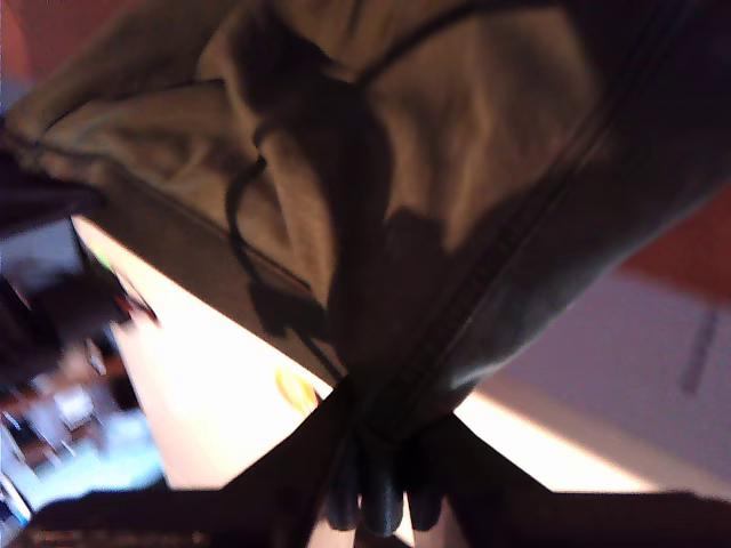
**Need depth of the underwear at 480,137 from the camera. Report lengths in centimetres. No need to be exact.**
14

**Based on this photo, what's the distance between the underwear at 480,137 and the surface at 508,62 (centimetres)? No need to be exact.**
2

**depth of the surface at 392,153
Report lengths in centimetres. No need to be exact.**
15

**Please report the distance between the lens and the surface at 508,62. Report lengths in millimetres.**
144

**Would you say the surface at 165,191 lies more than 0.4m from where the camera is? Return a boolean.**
false

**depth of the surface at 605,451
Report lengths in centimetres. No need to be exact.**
20

